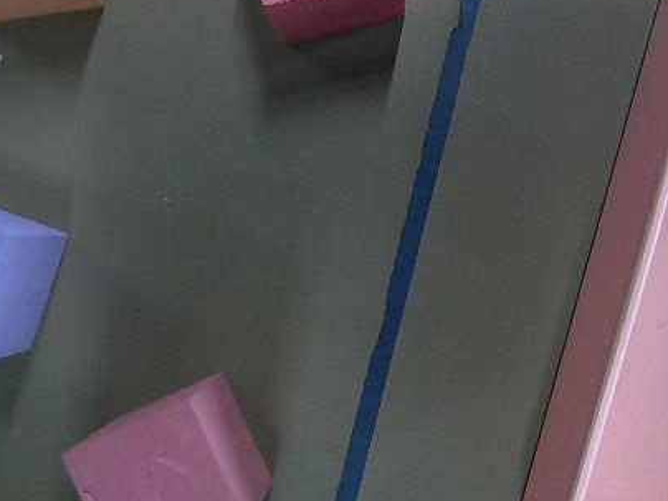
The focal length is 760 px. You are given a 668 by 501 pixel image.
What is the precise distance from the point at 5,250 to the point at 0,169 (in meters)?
0.074

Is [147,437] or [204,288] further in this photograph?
[204,288]

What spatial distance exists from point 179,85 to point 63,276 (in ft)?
0.356

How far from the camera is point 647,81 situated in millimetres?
330

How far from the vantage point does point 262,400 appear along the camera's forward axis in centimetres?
37.2

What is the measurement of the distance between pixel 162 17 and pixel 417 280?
6.91 inches

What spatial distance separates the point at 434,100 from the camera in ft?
1.193

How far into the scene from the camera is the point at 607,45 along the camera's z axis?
356 millimetres

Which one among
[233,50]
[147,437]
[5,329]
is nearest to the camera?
[147,437]

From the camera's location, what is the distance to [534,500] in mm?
328

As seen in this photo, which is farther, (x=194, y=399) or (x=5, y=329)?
(x=5, y=329)

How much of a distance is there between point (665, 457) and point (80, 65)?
33.8 centimetres

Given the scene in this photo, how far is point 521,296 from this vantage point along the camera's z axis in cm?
36.1

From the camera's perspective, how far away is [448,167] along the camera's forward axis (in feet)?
1.192

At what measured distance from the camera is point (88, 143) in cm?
37.8

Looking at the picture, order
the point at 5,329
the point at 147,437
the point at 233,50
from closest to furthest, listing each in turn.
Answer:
the point at 147,437 < the point at 5,329 < the point at 233,50

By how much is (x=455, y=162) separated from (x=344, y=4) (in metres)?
0.089

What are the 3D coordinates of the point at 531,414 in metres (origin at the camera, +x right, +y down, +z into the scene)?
(0.095, 0.079, 0.361)

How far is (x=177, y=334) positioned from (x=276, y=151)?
0.101 m

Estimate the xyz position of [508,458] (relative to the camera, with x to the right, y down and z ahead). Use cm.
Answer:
(8.4, 10.0, 36.2)

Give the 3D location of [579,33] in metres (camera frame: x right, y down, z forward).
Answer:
(0.116, -0.103, 0.357)

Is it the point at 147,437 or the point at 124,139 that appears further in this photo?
the point at 124,139

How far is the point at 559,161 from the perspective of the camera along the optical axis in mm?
359
